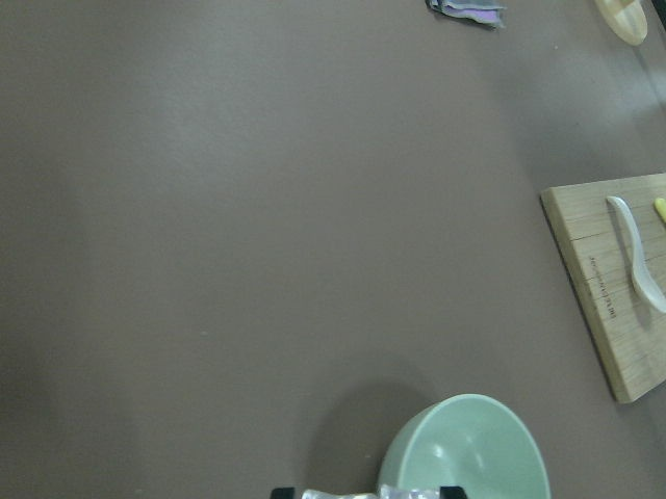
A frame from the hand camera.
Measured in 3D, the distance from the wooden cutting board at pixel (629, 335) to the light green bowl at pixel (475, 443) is 269 mm.
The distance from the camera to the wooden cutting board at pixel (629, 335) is 524 mm.
